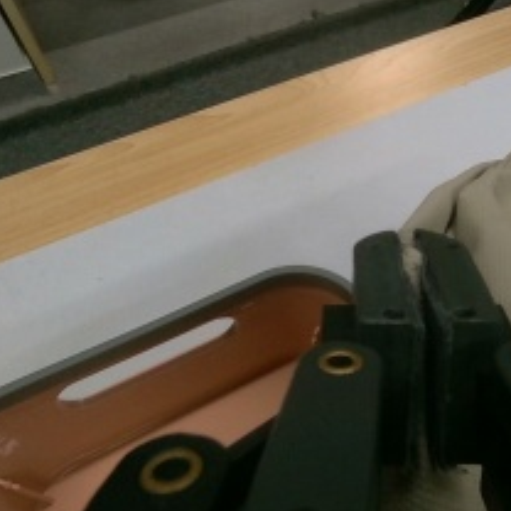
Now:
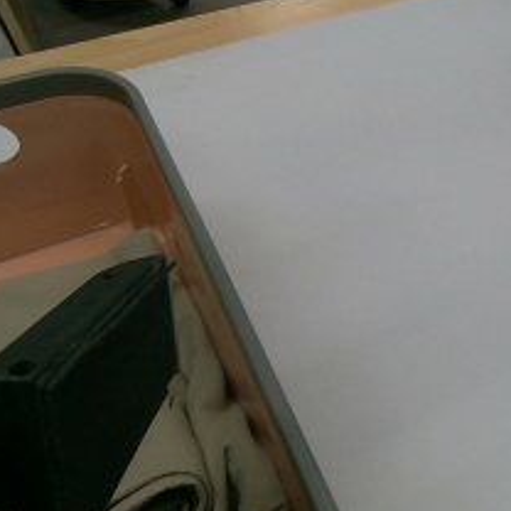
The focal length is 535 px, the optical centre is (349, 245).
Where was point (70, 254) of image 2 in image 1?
[258, 394]
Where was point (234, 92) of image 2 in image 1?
[355, 193]
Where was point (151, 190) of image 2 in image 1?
hidden
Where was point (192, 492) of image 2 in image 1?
out of view
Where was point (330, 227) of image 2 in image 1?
hidden
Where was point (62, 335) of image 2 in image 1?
on the gripper
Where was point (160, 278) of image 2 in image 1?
on the gripper
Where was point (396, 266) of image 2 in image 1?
out of view
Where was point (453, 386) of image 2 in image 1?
out of view
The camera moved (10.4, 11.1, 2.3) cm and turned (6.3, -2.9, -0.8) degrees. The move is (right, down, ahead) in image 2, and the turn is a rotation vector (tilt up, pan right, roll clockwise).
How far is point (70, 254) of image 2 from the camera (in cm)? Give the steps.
Match in image 1: (258, 394)
Lens distortion: small
Corrected for the turn = (258, 394) rotated by (-6.3, 2.9, 0.8) degrees = (280, 457)
Parallax in x = 280 - 70 = 210 px
Pixels from centre = 280 - 349 = -69 px
Depth = (focal length · move right - pixels from centre · move ahead) / parallax = (535 · 10.4 - (-69) · 2.3) / 210 = (5564 - (-158.7)) / 210 = 5722.7 / 210 = 27.3 cm
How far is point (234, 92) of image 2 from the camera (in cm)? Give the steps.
Match in image 1: (355, 193)
Lens distortion: small
Corrected for the turn = (355, 193) rotated by (-6.3, 2.9, 0.8) degrees = (382, 252)
Parallax in y = 252 - 92 = 160 px
Pixels from centre = 252 - 245 = 7 px
Depth = (focal length · move down - pixels from centre · move ahead) / parallax = (535 · 11.1 - 7 · 2.3) / 160 = (5938.5 - 16.1) / 160 = 5922.4 / 160 = 37.0 cm
